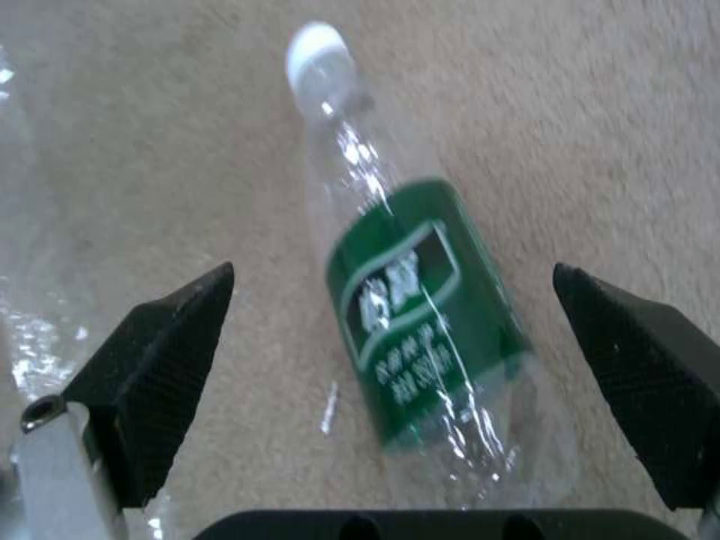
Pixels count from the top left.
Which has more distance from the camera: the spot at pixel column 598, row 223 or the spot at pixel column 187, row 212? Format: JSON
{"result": "spot at pixel column 187, row 212"}
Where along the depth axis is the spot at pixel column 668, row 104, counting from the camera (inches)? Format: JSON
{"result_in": 6.8}
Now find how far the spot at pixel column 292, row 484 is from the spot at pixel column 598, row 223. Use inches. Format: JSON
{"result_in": 6.3}
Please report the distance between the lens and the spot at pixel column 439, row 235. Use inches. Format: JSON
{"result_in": 5.6}
